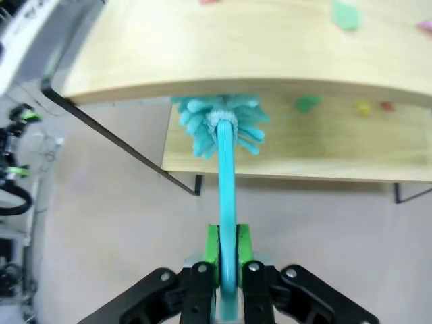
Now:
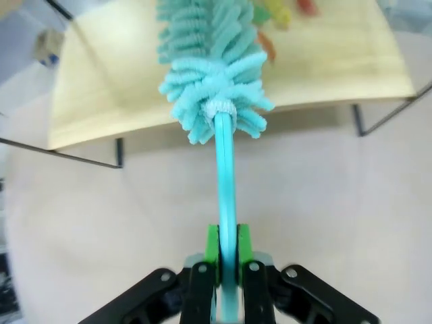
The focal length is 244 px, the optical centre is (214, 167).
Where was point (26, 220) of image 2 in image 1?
[74, 220]
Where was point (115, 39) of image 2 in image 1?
hidden
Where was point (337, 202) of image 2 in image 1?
[370, 253]
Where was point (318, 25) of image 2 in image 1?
[391, 122]
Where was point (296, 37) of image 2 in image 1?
[377, 129]
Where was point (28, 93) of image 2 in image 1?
hidden
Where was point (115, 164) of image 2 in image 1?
[189, 191]
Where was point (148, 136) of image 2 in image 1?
hidden
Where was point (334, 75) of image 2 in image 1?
[397, 162]
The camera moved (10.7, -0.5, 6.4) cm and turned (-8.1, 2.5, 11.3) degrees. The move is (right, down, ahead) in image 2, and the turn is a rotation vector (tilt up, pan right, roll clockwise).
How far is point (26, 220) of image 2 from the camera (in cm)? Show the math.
Same point in image 1: (74, 220)
Lens distortion: too large to triangulate
Estimated depth ≈ 43.6 cm
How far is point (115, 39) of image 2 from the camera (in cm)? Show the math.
Same point in image 1: hidden, so can't triangulate
Estimated depth ≈ 24.2 cm
